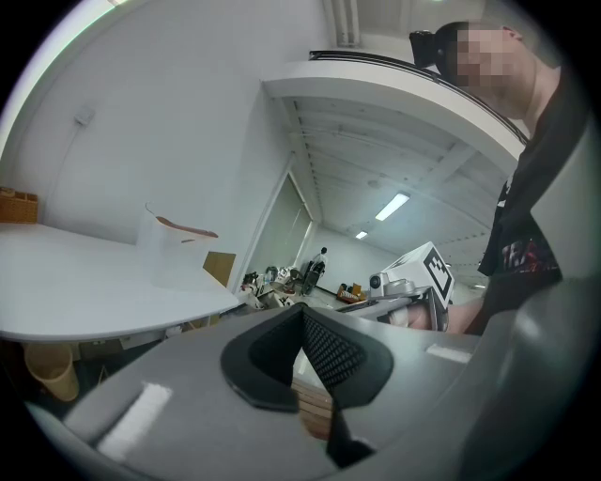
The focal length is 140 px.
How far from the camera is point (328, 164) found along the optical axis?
8.257 feet

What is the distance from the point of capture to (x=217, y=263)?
4.649 ft

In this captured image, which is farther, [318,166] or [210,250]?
[318,166]

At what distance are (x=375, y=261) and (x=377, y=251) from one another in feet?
1.506

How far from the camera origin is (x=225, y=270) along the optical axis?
1.580 m

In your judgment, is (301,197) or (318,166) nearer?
(318,166)

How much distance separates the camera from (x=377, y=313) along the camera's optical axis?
11.2 cm

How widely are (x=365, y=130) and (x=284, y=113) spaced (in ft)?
3.420

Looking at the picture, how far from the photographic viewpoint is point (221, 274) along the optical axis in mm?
1524

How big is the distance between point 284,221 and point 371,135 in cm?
240.2

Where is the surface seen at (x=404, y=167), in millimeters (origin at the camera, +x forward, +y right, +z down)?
(1704, 1540, -1068)

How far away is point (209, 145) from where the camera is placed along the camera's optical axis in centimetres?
88.6

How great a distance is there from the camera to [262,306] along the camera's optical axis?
7.234 ft

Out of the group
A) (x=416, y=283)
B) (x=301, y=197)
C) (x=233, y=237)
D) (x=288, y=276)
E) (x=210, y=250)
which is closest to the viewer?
(x=416, y=283)

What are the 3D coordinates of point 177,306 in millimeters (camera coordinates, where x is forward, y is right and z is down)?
(368, -427, 233)

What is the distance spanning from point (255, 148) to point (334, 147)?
4.235 feet

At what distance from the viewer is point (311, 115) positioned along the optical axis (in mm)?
1534

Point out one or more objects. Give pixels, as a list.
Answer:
- container [166, 261]
